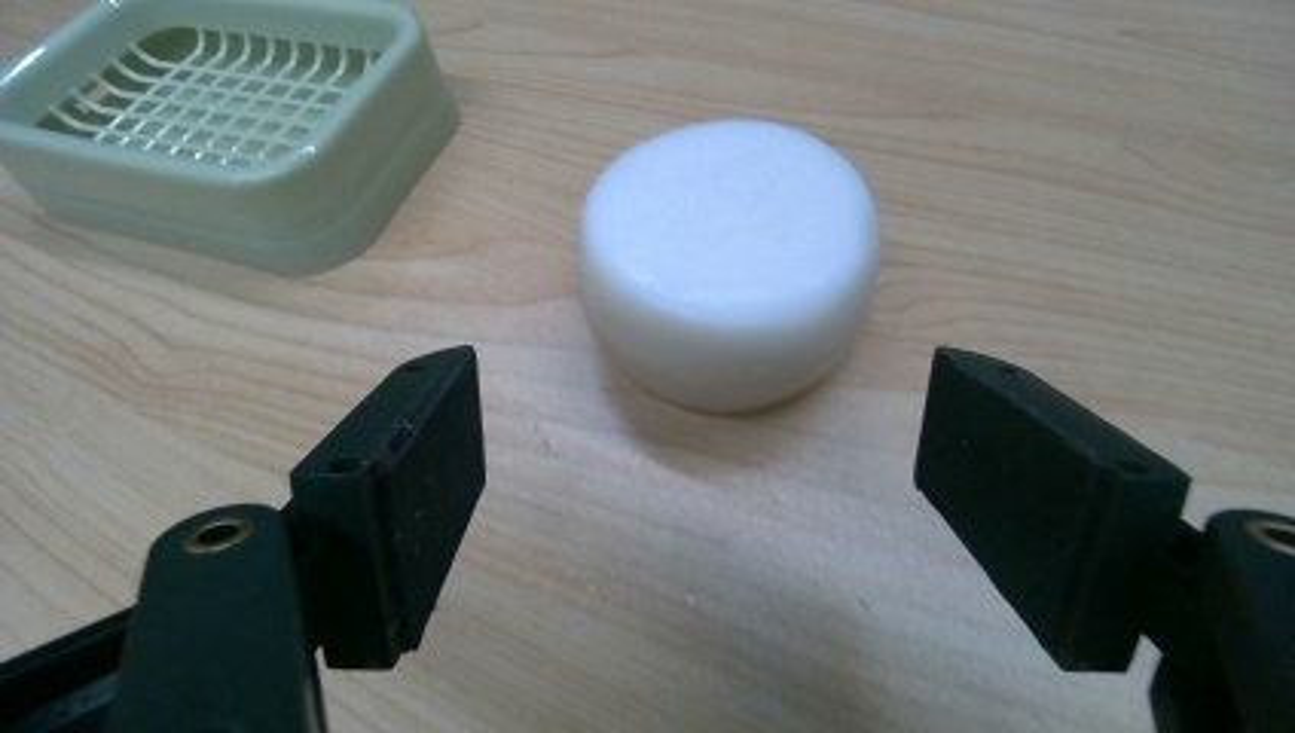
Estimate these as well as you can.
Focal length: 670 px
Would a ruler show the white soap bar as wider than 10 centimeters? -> nope
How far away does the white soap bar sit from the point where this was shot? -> 13.9 centimeters
